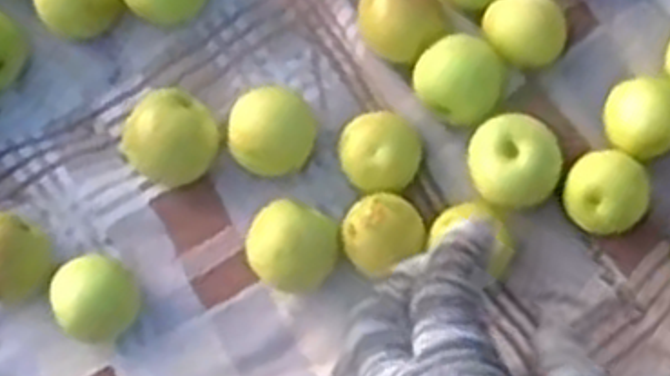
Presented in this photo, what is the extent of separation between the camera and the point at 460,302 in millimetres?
374

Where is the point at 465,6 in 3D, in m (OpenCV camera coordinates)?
(0.050, -0.070, 0.497)

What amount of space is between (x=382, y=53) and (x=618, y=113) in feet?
0.304

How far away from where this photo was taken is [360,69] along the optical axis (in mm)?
506

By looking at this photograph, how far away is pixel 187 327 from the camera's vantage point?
1.613 ft

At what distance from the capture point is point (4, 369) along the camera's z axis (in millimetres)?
497

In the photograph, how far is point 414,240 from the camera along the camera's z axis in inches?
18.44

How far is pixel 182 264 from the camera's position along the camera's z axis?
49.7 centimetres

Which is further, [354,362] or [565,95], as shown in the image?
[565,95]

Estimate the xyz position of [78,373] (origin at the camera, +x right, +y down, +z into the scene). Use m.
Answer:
(-0.094, 0.069, 0.494)

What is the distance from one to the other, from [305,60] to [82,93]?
8.8cm

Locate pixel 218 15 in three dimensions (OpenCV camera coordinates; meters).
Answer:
(-0.045, -0.068, 0.519)

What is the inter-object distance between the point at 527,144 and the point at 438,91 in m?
0.041

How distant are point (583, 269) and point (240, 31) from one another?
0.164 m

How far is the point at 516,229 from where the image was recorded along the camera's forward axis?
48.2 centimetres

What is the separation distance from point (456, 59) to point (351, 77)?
1.90 inches

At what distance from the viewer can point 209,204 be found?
1.639ft

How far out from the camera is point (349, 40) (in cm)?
50.7

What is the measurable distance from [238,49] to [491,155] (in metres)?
0.115
